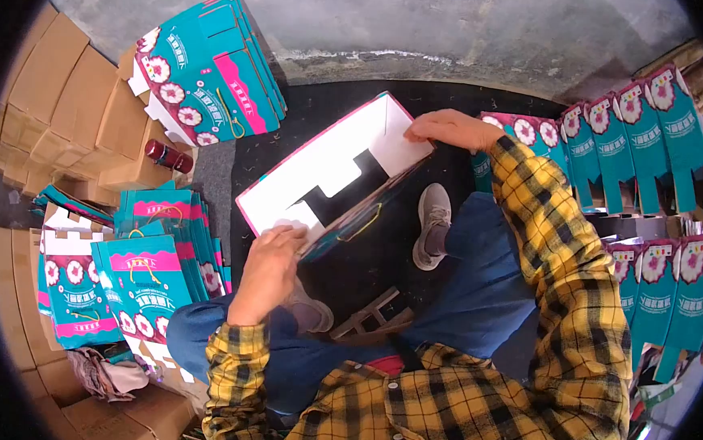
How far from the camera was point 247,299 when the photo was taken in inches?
11.33

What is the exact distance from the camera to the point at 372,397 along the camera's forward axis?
25.8 centimetres

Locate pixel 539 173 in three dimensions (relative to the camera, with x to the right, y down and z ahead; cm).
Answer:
(22.2, -5.4, 23.0)

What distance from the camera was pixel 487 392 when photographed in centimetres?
18.2

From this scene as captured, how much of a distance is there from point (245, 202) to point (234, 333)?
21.8 centimetres

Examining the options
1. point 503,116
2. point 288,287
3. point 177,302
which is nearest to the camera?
point 288,287

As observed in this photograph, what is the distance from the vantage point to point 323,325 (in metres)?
0.652

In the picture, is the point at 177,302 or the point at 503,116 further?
the point at 503,116

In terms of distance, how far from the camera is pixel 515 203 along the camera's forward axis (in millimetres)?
257

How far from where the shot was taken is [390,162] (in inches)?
15.70

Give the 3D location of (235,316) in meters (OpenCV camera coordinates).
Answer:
(-0.152, 0.125, 0.281)

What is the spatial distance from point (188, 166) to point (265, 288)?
76.2cm

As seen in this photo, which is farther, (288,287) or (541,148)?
(541,148)

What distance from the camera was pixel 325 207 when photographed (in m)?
0.401

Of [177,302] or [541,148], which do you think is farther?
[541,148]

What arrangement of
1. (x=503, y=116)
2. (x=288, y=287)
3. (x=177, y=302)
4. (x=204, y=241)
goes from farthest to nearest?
(x=204, y=241), (x=503, y=116), (x=177, y=302), (x=288, y=287)

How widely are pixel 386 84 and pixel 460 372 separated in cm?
87.8

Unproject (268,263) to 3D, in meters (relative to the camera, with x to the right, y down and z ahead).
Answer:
(-0.107, 0.056, 0.305)

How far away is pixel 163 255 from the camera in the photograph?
0.508 meters

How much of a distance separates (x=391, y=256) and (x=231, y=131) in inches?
26.72

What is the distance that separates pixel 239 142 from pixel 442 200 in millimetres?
704

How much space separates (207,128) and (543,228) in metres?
0.946

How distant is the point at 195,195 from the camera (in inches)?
29.03
